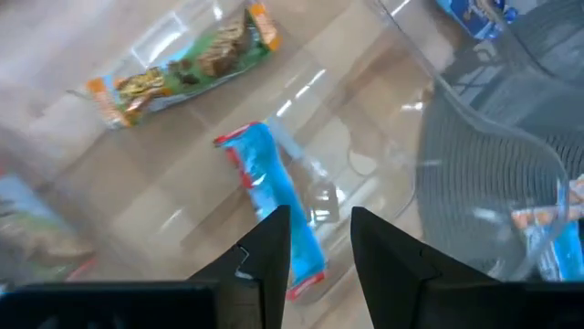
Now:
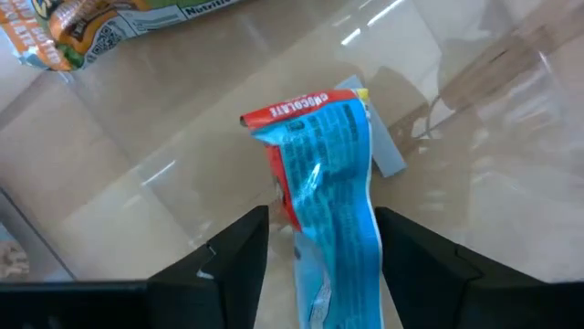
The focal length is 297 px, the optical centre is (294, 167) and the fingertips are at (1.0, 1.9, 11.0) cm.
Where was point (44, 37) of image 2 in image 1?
[120, 114]
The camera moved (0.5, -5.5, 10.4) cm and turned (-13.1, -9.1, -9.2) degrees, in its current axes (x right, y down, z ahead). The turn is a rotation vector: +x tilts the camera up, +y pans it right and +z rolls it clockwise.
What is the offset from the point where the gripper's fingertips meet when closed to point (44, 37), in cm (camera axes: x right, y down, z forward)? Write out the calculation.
In image 1: (120, 114)
Lens distortion: small
Corrected for the turn = (120, 114) rotated by (13.1, 9.1, 9.2) degrees = (184, 22)
Parallax in x = 184 - 44 = 140 px
Pixels from centre = 184 - 294 = -110 px
Depth = (focal length * move right - pixels from centre * move ahead) / parallax = (297 * 0.5 - (-110) * 10.4) / 140 = (148.5 - (-1144)) / 140 = 1292.5 / 140 = 9.2 cm
Right of the camera ≈ -7.9 cm
Down from the camera ≈ -4.1 cm
From the fingertips = (right, down, depth) - fingertips = (-7.9, -4.1, 9.2) - (1.0, 1.9, 11.0) = (-8.9, -6.0, -1.8) cm
Would closing now pinch that exact spot? no
